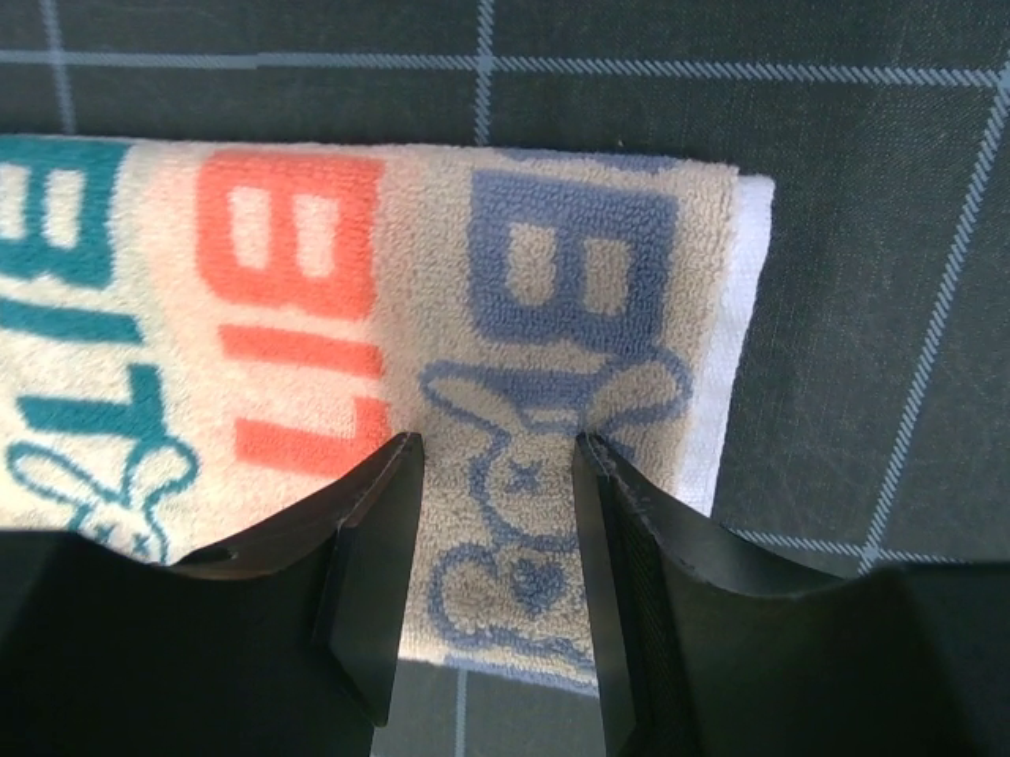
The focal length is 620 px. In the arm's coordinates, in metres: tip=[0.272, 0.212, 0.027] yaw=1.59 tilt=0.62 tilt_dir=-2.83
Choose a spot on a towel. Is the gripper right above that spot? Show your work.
Towel: pixel (229, 316)
Spot straight below the gripper: (495, 452)
Error right in the image: about -0.058 m
Error up in the image: about 0.033 m
Image right, in the arm's axes = (cos(yaw), sin(yaw)) = (cos(1.59), sin(1.59)) = (-0.019, 1.000)
Image up, in the arm's axes = (-sin(yaw), cos(yaw)) = (-1.000, -0.019)
Move = error right * image right + error up * image up = -0.058 * (-0.019, 1.000) + 0.033 * (-1.000, -0.019) = (-0.032, -0.059) m
Goal = tip + move = (0.272, 0.212) + (-0.032, -0.059) = (0.240, 0.153) m
Length of the move = sqrt((-0.032)^2 + (-0.059)^2) = 0.067 m
Lined up (within 0.02 m)? 0.067 >= 0.02, so no
